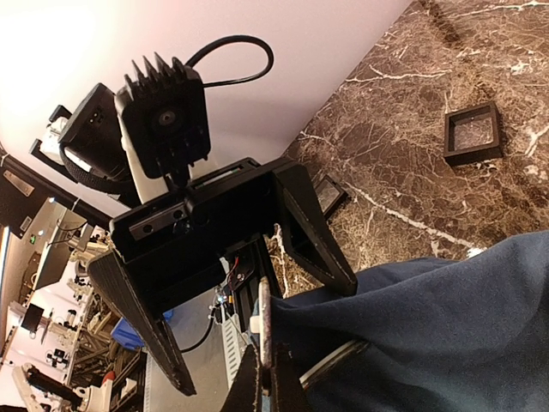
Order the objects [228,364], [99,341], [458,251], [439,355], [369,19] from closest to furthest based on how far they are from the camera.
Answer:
[439,355] < [458,251] < [228,364] < [369,19] < [99,341]

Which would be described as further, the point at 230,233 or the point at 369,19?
the point at 369,19

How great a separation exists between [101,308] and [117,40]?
2402mm

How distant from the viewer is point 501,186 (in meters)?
0.23

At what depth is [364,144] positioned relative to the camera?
0.45m

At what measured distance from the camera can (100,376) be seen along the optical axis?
2736mm

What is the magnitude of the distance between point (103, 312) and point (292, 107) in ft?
8.09

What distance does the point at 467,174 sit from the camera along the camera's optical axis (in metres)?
0.27

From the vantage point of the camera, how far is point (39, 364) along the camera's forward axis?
2422 millimetres

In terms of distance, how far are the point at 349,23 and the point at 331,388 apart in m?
0.69

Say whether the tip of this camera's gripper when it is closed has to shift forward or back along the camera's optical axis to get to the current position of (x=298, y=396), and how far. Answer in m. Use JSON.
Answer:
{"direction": "back", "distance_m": 0.032}

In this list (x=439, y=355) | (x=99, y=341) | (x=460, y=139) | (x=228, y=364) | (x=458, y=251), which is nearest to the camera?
(x=439, y=355)

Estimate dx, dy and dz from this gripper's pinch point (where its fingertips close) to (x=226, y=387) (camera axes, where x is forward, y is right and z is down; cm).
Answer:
(30.4, -6.3, 23.0)

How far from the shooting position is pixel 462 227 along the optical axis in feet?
0.81

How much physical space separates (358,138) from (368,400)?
41.1 cm

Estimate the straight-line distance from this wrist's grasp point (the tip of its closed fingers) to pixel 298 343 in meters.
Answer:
0.04

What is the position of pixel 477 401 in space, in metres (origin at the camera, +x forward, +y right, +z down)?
(0.109, 0.117, 0.108)

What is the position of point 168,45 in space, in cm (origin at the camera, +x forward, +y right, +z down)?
(53.9, -21.0, -34.5)

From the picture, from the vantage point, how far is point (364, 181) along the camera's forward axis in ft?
1.32

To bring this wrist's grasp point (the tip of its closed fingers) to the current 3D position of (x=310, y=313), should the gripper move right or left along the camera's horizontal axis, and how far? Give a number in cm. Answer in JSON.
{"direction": "right", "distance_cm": 2.0}

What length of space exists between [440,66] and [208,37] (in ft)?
1.49

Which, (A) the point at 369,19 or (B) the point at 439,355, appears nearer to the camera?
(B) the point at 439,355

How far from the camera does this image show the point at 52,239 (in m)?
0.78

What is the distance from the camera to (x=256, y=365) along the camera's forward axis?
3.02 inches

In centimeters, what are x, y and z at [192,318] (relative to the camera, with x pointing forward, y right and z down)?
(60.9, -16.5, 24.9)

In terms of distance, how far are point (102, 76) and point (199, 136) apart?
1.936 feet

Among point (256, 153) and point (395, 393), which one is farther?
point (256, 153)
